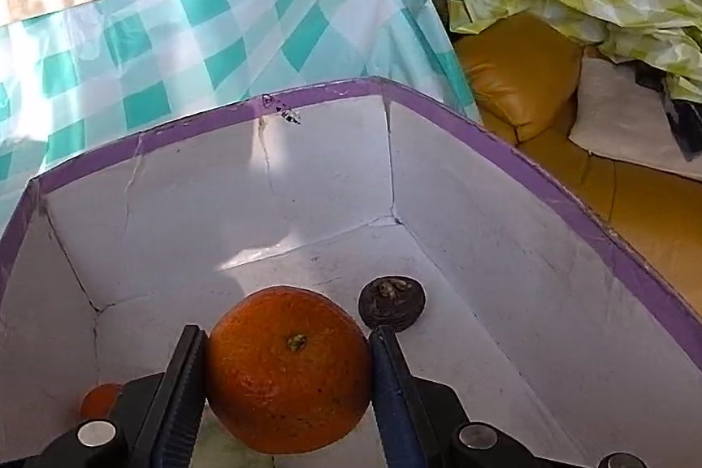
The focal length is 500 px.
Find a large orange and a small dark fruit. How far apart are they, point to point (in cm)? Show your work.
Large orange: pixel (286, 370), depth ~ 10.2 cm
Small dark fruit: pixel (393, 302), depth ~ 28.6 cm
Difference in the image plane ~ 6.4 cm
Depth difference = 28.6 - 10.2 = 18.4 cm
Distance = sqrt(difference in the image plane**2 + depth difference**2) = sqrt(6.4**2 + 18.4**2) = 19.5 cm
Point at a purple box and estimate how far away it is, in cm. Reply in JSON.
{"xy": [583, 301], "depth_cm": 18.5}
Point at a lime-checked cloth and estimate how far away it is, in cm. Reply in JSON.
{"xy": [668, 20], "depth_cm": 69.0}
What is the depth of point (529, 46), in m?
0.863
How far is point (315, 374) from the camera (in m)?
0.102
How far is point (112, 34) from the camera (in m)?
0.602
